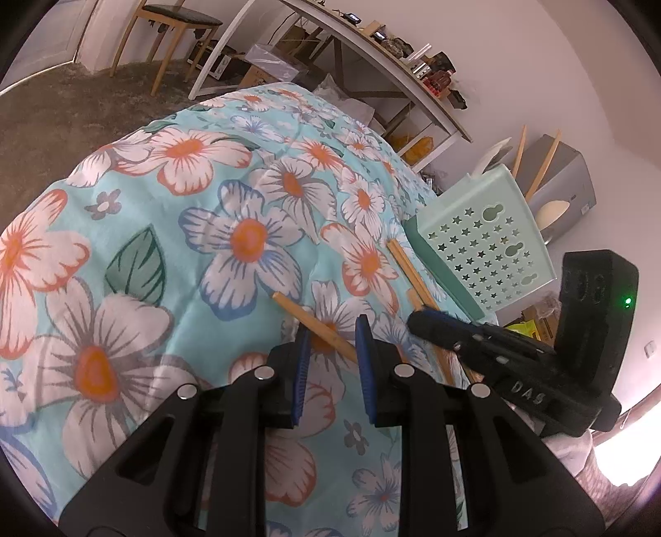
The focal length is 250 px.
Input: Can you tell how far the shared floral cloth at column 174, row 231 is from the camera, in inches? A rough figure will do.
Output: That's 3 inches.
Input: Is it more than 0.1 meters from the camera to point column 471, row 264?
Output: Yes.
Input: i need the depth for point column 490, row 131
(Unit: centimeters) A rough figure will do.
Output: Close to 175 centimeters.
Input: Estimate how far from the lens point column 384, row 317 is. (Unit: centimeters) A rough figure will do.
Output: It's about 16 centimeters away.
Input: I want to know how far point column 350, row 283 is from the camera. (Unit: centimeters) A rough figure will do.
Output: 15 centimeters from the camera.
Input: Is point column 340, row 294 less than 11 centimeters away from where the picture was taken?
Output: No.
